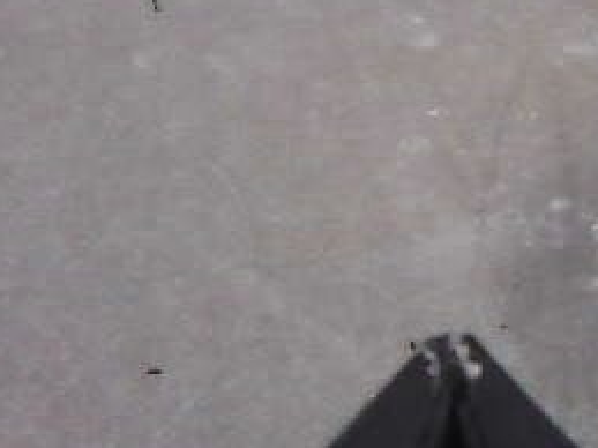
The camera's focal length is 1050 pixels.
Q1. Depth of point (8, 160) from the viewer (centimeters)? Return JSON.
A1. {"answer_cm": 40.4}

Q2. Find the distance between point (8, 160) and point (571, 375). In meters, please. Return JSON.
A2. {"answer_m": 0.223}

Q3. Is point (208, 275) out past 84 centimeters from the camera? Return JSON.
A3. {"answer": false}

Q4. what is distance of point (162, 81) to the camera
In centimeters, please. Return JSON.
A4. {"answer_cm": 44.9}

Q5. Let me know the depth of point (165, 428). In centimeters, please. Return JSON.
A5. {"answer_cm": 29.1}

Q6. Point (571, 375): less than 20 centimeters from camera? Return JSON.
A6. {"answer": false}

